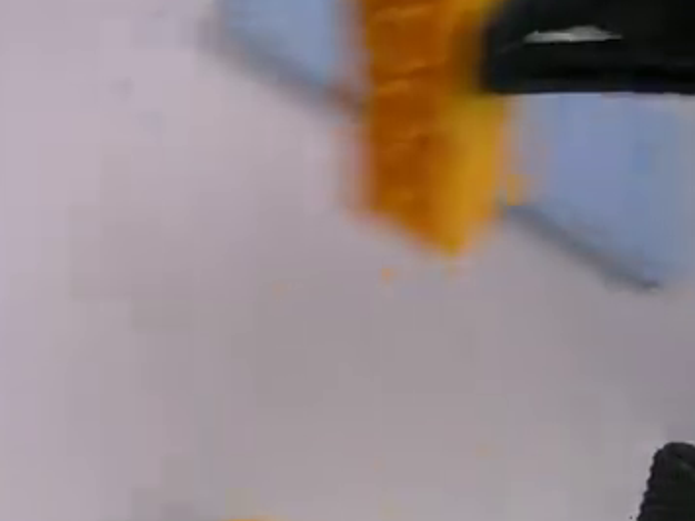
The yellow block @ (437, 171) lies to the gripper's right.
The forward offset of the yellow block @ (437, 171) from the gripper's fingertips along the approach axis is 0.071 meters.
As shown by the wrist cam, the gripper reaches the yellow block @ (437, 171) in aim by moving up.
